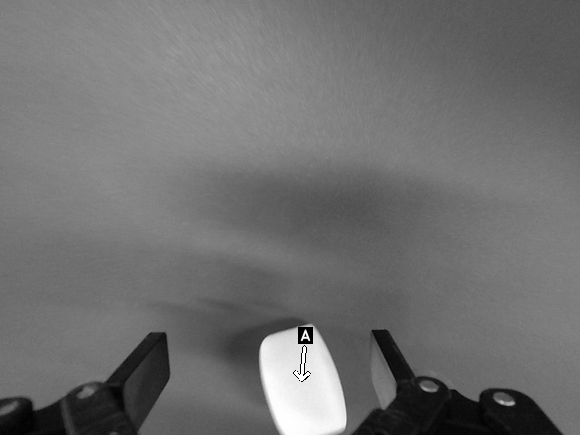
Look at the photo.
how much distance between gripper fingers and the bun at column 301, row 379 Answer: 3.3 cm
